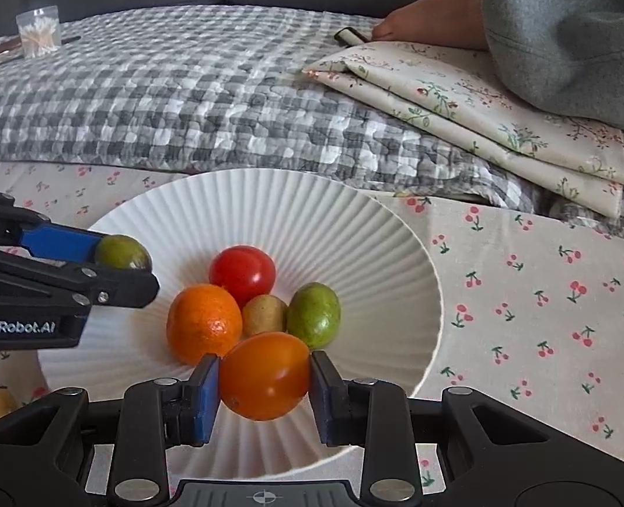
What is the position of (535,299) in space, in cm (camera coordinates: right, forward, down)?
(14.9, 26.1, 3.0)

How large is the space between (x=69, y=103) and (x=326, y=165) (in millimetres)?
293

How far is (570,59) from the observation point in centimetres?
33.6

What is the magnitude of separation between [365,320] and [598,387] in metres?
0.148

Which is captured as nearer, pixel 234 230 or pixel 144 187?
pixel 234 230

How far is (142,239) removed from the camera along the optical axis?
0.268m

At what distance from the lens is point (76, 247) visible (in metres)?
0.207

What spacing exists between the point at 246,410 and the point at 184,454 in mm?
55

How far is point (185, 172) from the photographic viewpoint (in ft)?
1.205

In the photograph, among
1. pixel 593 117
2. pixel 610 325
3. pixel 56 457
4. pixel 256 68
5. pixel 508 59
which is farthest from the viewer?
pixel 256 68

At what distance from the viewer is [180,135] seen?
371mm

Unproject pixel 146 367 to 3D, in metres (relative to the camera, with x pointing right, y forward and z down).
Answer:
(-0.085, 0.209, 0.059)

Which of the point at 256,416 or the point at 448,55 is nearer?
the point at 256,416

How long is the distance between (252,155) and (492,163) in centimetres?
20.0

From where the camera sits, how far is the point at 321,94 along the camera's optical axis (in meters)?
0.384

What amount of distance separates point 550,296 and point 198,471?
0.239 meters

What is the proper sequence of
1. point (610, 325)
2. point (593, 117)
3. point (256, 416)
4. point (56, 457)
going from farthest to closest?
point (593, 117)
point (610, 325)
point (256, 416)
point (56, 457)

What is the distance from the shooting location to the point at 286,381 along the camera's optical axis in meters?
0.128

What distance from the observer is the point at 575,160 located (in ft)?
1.015

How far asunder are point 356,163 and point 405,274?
133 mm

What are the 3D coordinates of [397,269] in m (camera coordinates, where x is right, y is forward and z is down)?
(0.048, 0.243, 0.009)

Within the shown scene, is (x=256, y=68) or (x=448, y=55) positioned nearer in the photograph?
(x=256, y=68)

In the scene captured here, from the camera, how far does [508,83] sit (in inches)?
15.32
